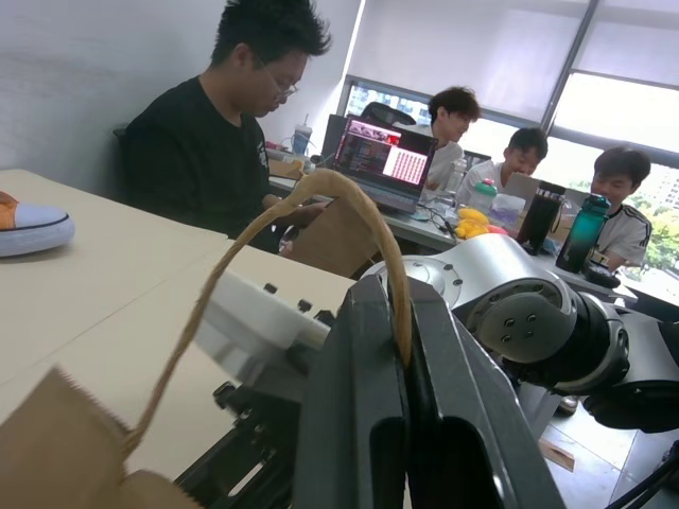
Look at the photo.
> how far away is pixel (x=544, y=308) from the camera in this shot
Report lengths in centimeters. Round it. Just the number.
24
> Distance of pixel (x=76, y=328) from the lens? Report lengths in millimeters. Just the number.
425
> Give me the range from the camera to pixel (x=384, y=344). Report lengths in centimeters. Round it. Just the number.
7
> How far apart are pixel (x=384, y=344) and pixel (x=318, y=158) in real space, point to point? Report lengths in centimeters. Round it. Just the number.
131
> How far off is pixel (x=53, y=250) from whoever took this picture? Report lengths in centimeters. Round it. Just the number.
56
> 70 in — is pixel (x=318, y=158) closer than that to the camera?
Yep
